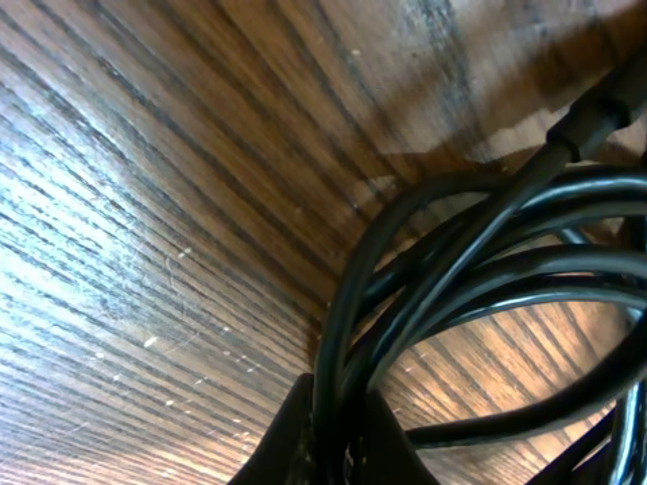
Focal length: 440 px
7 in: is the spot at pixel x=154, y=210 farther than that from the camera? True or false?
false
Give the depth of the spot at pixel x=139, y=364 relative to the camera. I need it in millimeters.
Approximately 91 mm.
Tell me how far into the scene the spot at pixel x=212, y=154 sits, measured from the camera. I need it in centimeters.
Somewhere near 6.8 cm.
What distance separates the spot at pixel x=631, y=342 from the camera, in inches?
I'd estimate 2.4 in.
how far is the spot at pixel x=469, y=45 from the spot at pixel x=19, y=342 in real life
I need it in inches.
About 3.7 in apart.
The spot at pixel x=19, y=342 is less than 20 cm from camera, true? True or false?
true
